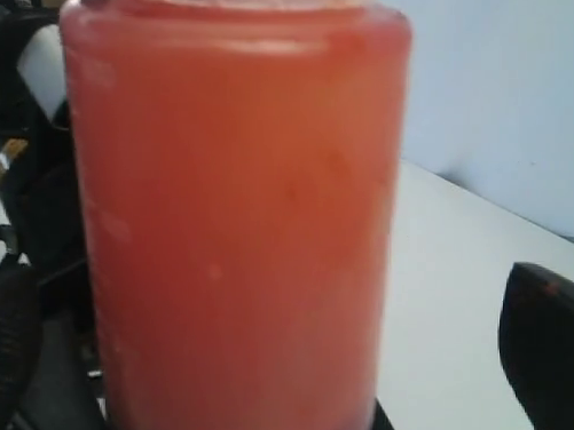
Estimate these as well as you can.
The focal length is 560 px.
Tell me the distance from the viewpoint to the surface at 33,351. 11.9 centimeters
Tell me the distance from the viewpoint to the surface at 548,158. 57.7 centimeters
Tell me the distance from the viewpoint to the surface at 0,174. 21.5 centimeters
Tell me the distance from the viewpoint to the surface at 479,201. 68.0 centimeters
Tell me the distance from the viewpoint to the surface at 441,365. 43.4 centimeters
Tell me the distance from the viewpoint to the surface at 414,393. 40.9 centimeters
